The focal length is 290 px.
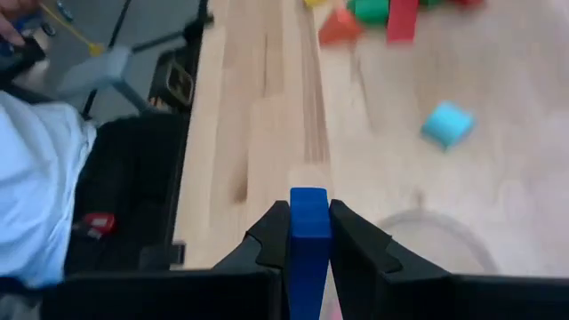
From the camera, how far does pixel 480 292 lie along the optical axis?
0.04m

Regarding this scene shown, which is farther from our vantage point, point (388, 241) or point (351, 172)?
point (351, 172)

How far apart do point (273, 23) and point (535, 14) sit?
305 millimetres

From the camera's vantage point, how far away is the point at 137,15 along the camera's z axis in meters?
2.47

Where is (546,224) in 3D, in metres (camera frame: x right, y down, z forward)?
(0.191, 0.047, 0.211)

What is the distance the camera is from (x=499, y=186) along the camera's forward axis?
232mm

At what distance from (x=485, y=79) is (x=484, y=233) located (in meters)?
0.15

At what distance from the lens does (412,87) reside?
0.979 feet

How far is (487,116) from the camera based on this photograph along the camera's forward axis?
25.8 cm

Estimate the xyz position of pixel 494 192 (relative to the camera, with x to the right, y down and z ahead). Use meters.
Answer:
(0.167, 0.025, 0.231)

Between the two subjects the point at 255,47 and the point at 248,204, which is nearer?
the point at 248,204

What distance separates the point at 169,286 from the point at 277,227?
0.156 feet

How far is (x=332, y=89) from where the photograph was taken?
0.33m

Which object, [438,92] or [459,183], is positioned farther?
[438,92]

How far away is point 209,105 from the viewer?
1.301 feet

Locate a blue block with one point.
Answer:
(309, 221)

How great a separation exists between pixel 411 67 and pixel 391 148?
0.10 m

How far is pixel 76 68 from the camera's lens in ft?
2.40
